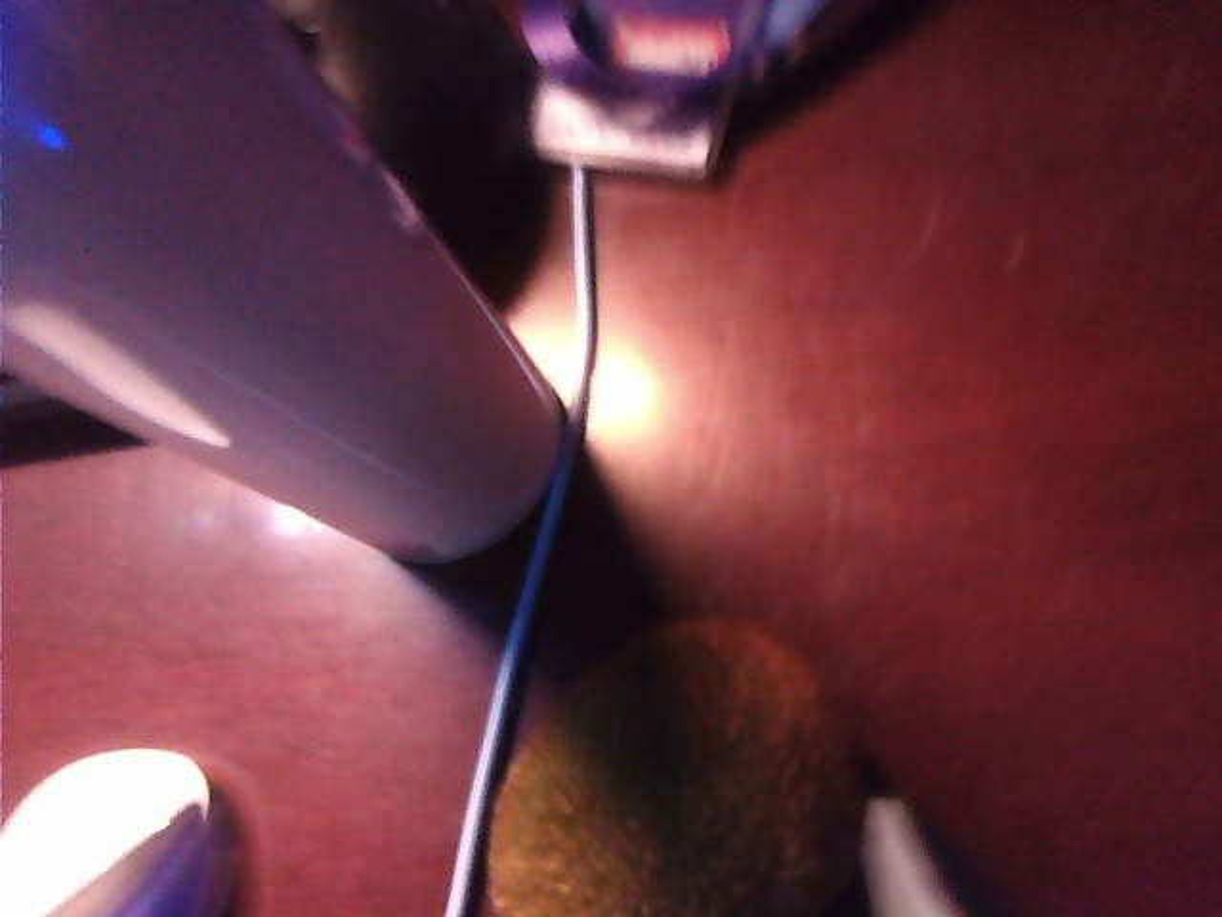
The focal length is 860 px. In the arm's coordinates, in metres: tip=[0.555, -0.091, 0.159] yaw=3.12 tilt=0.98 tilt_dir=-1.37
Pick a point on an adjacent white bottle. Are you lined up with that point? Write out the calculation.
Adjacent white bottle: at (251, 289)
Going straight down, the gripper lands at: (664, 829)
Error right in the image ≈ -0.043 m
Error up in the image ≈ 0.067 m
Image right, in the arm's axes = (cos(yaw), sin(yaw)) = (cos(3.12), sin(3.12)) = (-1.000, 0.022)
Image up, in the arm's axes = (-sin(yaw), cos(yaw)) = (-0.022, -1.000)
Move = error right * image right + error up * image up = -0.043 * (-1.000, 0.022) + 0.067 * (-0.022, -1.000) = (0.042, -0.068) m
Target = tip + move = (0.555, -0.091) + (0.042, -0.068) = (0.597, -0.159) m
Length of the move = sqrt(0.042^2 + (-0.068)^2) = 0.080 m
Lined up (within 0.02 m)? 0.080 >= 0.02, so no
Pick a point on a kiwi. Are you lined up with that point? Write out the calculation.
Kiwi: at (669, 774)
Going straight down, the gripper lands at: (664, 829)
Error right in the image ≈ 0.000 m
Error up in the image ≈ 0.008 m
Image right, in the arm's axes = (cos(yaw), sin(yaw)) = (cos(3.12), sin(3.12)) = (-1.000, 0.022)
Image up, in the arm's axes = (-sin(yaw), cos(yaw)) = (-0.022, -1.000)
Move = error right * image right + error up * image up = 0.000 * (-1.000, 0.022) + 0.008 * (-0.022, -1.000) = (0.000, -0.008) m
Target = tip + move = (0.555, -0.091) + (0.000, -0.008) = (0.555, -0.099) m
Length of the move = sqrt(0.000^2 + (-0.008)^2) = 0.008 m
Lined up (within 0.02 m)? 0.008 < 0.02, so yes
